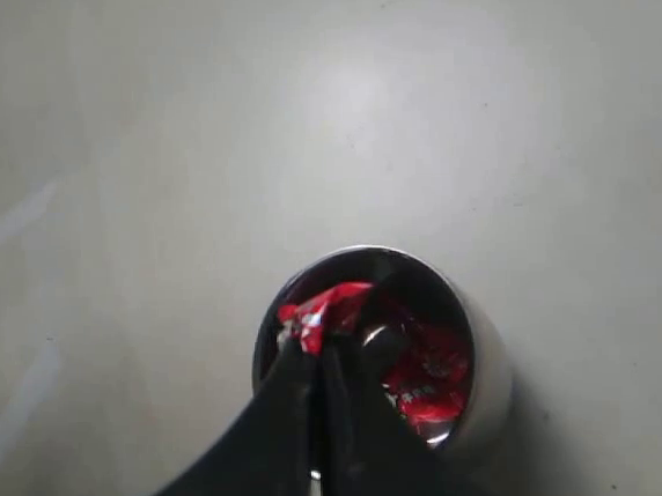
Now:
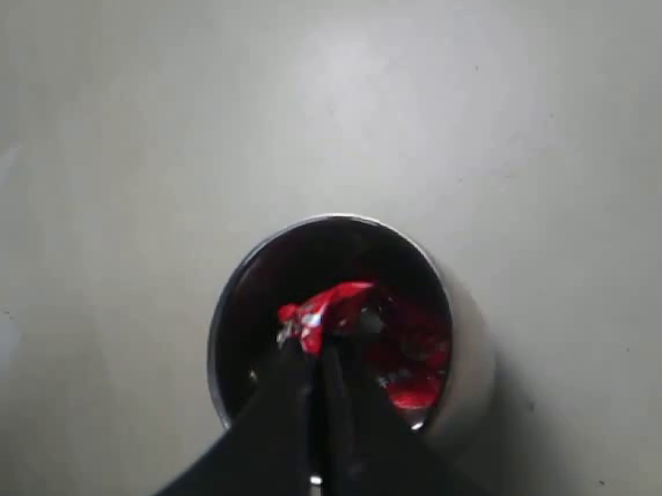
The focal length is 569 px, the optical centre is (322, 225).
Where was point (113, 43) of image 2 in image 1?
[143, 82]
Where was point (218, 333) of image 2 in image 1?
[259, 354]
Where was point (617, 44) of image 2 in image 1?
[616, 78]
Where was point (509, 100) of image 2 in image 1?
[517, 131]
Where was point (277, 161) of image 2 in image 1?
[300, 191]
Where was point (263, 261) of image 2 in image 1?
[298, 289]
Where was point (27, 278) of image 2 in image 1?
[68, 304]
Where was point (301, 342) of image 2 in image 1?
on the gripper
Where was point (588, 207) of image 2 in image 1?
[593, 230]
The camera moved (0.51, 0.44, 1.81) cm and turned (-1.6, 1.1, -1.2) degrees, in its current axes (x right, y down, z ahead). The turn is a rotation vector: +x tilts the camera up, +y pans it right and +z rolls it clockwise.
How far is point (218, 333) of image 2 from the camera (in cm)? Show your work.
Match in image 1: (259, 354)
Lens distortion: small
With the camera's turn undone = (259, 354) rotated by (1.6, -1.1, 1.2) degrees = (246, 336)
Disparity in x = 246 - 218 = 28 px
Pixels from centre = 246 - 322 = -76 px
Depth = (focal length * move right - pixels from centre * move ahead) / disparity = (569 * 0.51 - (-76) * 1.81) / 28 = (290.19 - (-137.56)) / 28 = 427.75 / 28 = 15.3 cm
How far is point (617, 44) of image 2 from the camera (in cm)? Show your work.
Match in image 1: (616, 78)
Lens distortion: small
With the camera's turn undone = (616, 78) rotated by (1.6, -1.1, 1.2) degrees = (608, 69)
Disparity in y = 69 - 44 = 25 px
Pixels from centre = 69 - 225 = -156 px
Depth = (focal length * move down - pixels from centre * move ahead) / disparity = (569 * 0.44 - (-156) * 1.81) / 25 = (250.36 - (-282.36)) / 25 = 532.72 / 25 = 21.3 cm
